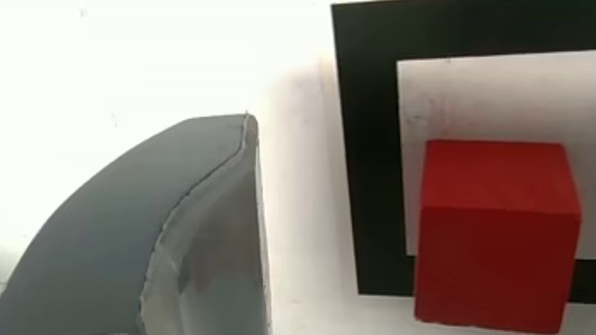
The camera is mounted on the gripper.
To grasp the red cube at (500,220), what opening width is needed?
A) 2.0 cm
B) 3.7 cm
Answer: B
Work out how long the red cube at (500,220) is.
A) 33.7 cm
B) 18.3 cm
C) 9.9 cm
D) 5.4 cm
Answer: D
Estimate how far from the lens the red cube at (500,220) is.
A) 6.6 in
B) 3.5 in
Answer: A
